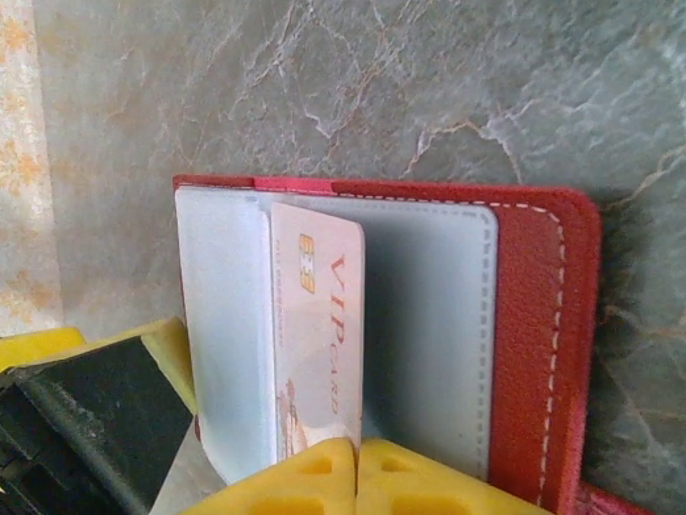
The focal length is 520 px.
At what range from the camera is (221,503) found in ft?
0.225

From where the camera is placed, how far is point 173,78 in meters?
0.204

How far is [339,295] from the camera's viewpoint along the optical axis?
90mm

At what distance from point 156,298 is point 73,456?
0.346 feet

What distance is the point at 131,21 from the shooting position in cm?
24.7

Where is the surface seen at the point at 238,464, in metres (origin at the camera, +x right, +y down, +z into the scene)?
(-0.031, 0.062, 0.154)

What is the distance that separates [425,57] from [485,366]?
0.054 m

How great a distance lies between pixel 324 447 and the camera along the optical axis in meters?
0.085

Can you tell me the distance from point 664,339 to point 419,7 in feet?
0.220

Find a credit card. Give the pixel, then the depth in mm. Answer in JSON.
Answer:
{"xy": [320, 328], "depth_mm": 99}

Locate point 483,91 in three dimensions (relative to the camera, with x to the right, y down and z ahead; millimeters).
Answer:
(22, -26, 81)

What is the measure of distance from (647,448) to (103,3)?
327mm

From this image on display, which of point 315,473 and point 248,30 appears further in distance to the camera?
point 248,30

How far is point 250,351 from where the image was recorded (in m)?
0.138

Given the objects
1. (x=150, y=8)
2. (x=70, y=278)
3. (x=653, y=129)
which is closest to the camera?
(x=653, y=129)

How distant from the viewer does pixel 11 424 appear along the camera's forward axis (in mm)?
144

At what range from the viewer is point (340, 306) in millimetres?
90

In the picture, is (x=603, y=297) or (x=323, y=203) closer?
(x=603, y=297)
